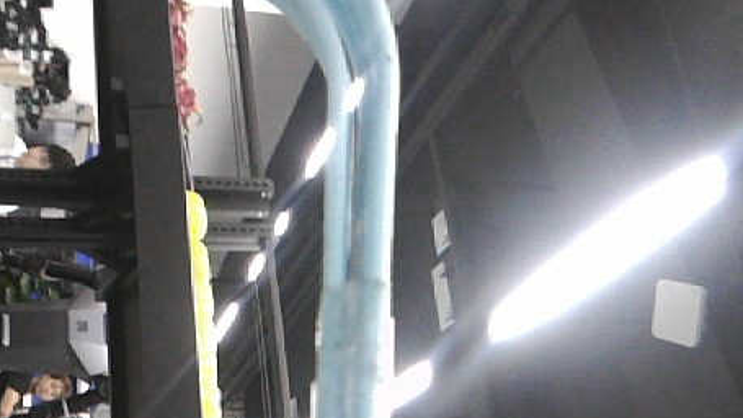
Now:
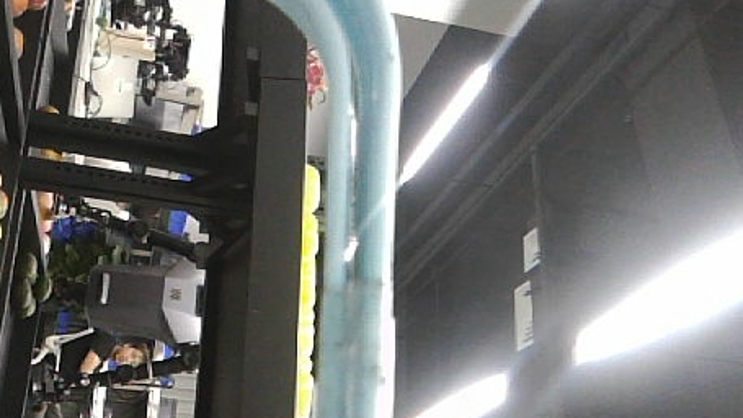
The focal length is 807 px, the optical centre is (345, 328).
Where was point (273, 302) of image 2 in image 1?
[169, 338]
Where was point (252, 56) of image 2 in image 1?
[117, 86]
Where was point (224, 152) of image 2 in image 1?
[106, 184]
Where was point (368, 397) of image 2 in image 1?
moved
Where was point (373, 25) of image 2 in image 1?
moved
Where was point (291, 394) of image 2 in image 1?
out of view
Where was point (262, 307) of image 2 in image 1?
[157, 345]
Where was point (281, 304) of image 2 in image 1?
[178, 339]
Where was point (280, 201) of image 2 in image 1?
[164, 233]
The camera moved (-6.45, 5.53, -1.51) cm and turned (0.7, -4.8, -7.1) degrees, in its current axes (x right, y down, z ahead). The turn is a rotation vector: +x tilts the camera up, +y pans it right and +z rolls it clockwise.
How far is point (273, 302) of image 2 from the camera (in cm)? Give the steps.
In image 1: (169, 338)
Lens distortion: small
With the camera's turn undone = (169, 338) rotated by (-0.7, 4.8, 7.1) degrees = (238, 330)
Shift in x = 238 - 273 = -35 px
Pixels from centre = 238 - 345 = -107 px
Depth = (focal length · move right - pixels from centre · move ahead) / shift = (807 · (-6.45) - (-107) · (-1.51)) / (-35) = (-5205.15 - 161.57) / (-35) = -5366.72 / (-35) = 153.3 cm
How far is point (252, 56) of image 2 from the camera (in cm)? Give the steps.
In image 1: (117, 86)
Lens distortion: small
With the camera's turn undone = (117, 86) rotated by (-0.7, 4.8, 7.1) degrees = (219, 79)
Shift in x = 219 - 252 = -33 px
Pixels from centre = 219 - 345 = -126 px
Depth = (focal length · move right - pixels from centre · move ahead) / shift = (807 · (-6.45) - (-126) · (-1.51)) / (-33) = (-5205.15 - 190.26) / (-33) = -5395.41 / (-33) = 163.5 cm
